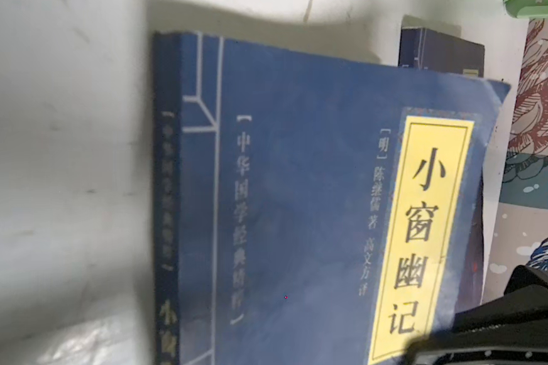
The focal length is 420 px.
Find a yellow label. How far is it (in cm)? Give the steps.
Position in the image: (433, 139)
Edges: (393, 357), (440, 118)
Span in the image = sqrt((440 - 393)^2 + (357 - 118)^2) = 244 px
Actual span ≈ 8.9 cm
Depth = focal length * actual span / span in the image = 420 * 8.9 / 244 = 15.3 cm
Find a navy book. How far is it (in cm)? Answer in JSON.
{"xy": [320, 157], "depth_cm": 11.6}
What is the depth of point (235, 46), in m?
0.088
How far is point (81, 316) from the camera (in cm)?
7.9
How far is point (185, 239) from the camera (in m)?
0.088
